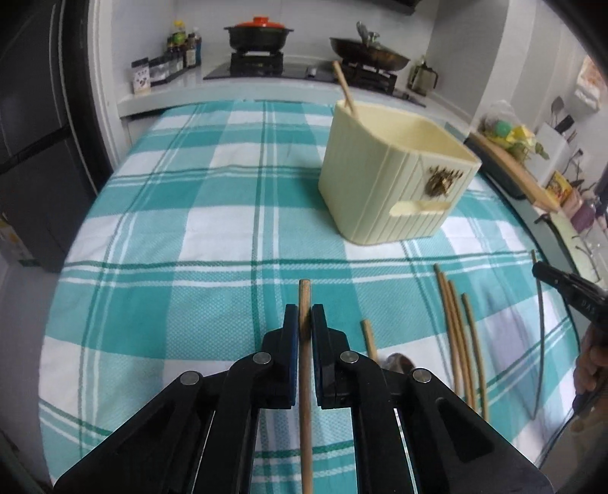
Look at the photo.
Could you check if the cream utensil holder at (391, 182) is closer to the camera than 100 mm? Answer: no
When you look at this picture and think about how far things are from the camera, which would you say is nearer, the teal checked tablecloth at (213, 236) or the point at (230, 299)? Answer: point at (230, 299)
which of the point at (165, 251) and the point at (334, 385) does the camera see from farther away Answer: point at (165, 251)
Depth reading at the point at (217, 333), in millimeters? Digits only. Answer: 178
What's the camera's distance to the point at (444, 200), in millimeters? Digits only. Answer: 230
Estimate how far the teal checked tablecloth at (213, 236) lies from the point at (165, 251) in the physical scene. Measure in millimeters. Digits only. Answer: 56
